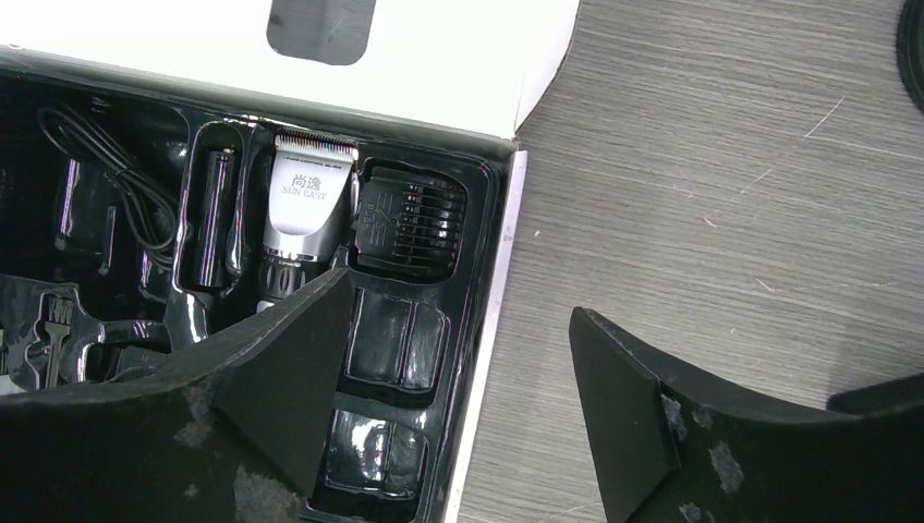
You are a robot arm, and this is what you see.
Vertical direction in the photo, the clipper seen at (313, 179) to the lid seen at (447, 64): up.
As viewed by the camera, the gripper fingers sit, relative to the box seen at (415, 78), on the right.
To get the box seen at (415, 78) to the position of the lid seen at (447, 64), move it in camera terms 13 mm right, 6 mm up and 0 mm forward.
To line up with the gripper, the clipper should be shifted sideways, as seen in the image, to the right.
